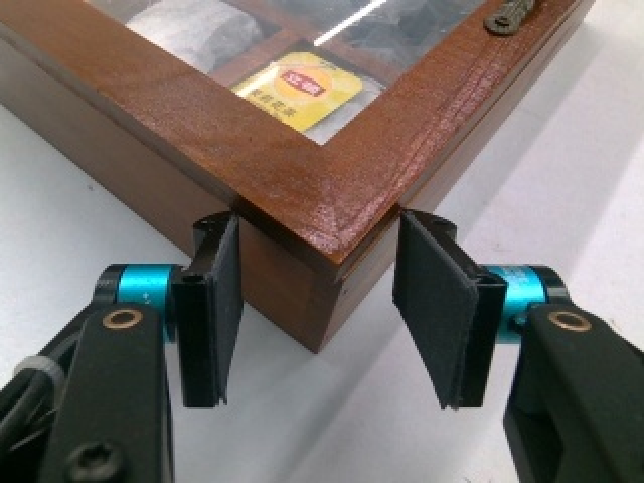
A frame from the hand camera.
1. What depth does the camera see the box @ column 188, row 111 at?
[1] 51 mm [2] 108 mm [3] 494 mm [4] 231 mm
[2] 108 mm
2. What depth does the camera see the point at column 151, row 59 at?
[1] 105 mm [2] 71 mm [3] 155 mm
[1] 105 mm
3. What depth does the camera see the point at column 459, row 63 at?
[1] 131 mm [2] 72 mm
[1] 131 mm
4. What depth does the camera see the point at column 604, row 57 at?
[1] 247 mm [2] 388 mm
[1] 247 mm
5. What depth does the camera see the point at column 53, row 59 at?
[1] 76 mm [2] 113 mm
[2] 113 mm
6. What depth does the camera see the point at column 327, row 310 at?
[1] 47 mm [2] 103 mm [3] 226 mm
[2] 103 mm
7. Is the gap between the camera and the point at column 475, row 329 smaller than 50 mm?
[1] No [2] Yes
[1] No
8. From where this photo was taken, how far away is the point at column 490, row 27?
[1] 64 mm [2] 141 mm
[2] 141 mm
